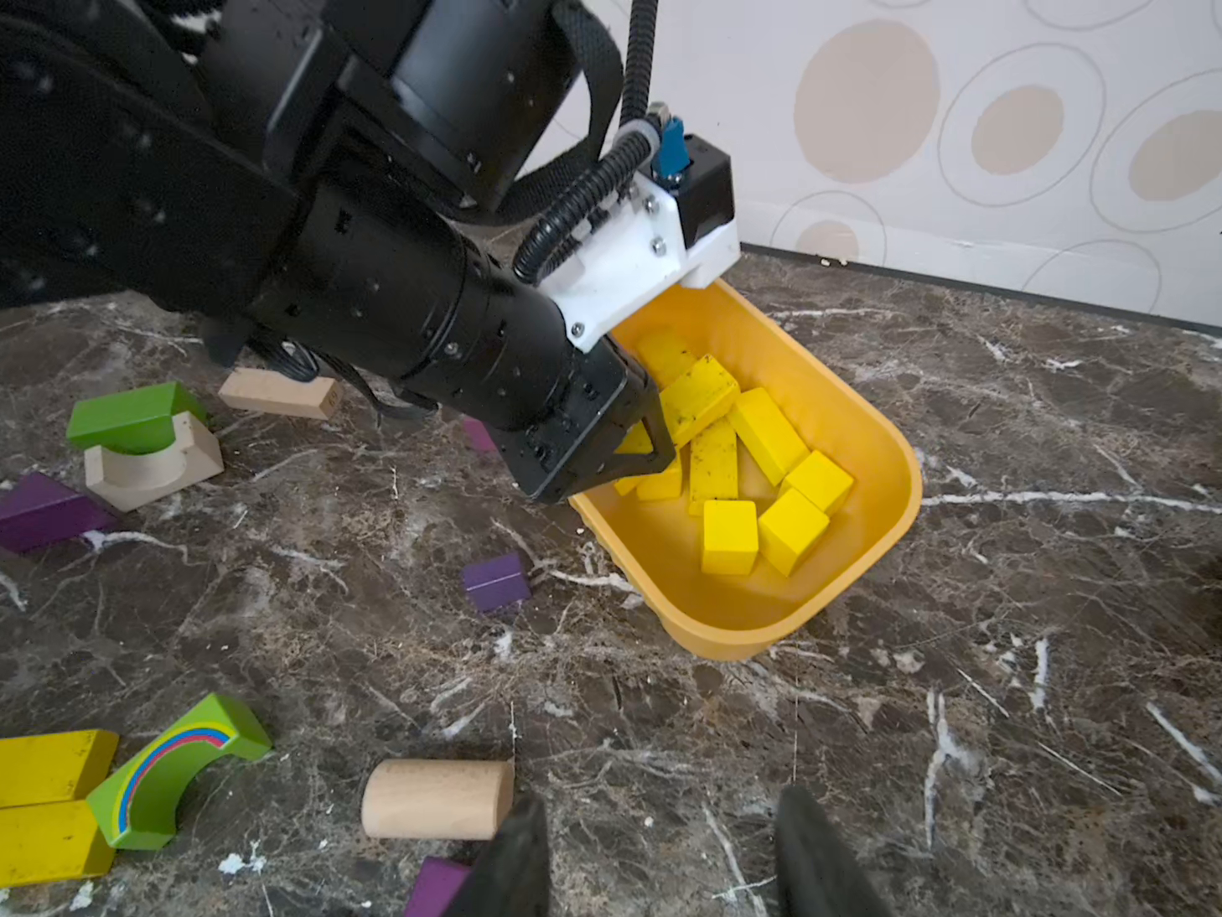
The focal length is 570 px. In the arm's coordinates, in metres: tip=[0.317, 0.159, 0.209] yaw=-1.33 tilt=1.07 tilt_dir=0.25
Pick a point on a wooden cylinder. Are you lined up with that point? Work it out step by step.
Wooden cylinder: at (437, 797)
Going straight down, the gripper lands at: (664, 882)
Offset right in the picture ≈ -0.101 m
Offset up in the picture ≈ 0.027 m
Picture right, in the arm's axes = (cos(yaw), sin(yaw)) = (cos(-1.33), sin(-1.33)) = (0.238, -0.971)
Picture up, in the arm's axes = (-sin(yaw), cos(yaw)) = (0.971, 0.238)
Move = offset right * picture right + offset up * picture up = -0.101 * (0.238, -0.971) + 0.027 * (0.971, 0.238) = (0.002, 0.104) m
Goal = tip + move = (0.317, 0.159) + (0.002, 0.104) = (0.319, 0.263) m
Distance to move = sqrt(0.002^2 + 0.104^2) = 0.104 m
Lined up (within 0.02 m)? 0.104 >= 0.02, so no
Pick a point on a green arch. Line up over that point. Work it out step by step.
Green arch: at (163, 776)
Going straight down, the gripper lands at: (664, 882)
Offset right in the picture ≈ -0.232 m
Offset up in the picture ≈ 0.034 m
Picture right, in the arm's axes = (cos(yaw), sin(yaw)) = (cos(-1.33), sin(-1.33)) = (0.238, -0.971)
Picture up, in the arm's axes = (-sin(yaw), cos(yaw)) = (0.971, 0.238)
Move = offset right * picture right + offset up * picture up = -0.232 * (0.238, -0.971) + 0.034 * (0.971, 0.238) = (-0.022, 0.233) m
Goal = tip + move = (0.317, 0.159) + (-0.022, 0.233) = (0.295, 0.392) m
Distance to move = sqrt((-0.022)^2 + 0.233^2) = 0.234 m
Lined up to begin with (within 0.02 m)? 0.234 >= 0.02, so no
